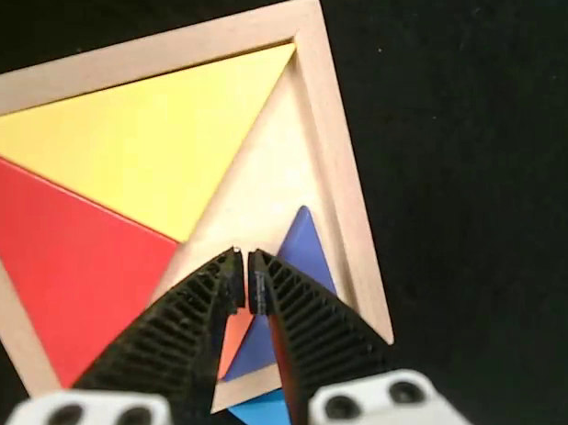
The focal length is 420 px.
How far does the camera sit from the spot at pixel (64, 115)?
119 millimetres
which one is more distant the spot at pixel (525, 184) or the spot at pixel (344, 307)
the spot at pixel (525, 184)
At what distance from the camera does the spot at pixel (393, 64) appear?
141 millimetres
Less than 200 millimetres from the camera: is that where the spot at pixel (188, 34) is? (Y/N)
Y
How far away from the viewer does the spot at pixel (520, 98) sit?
155 millimetres
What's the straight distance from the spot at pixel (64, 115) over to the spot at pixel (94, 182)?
21 millimetres
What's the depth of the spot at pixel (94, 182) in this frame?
125 millimetres
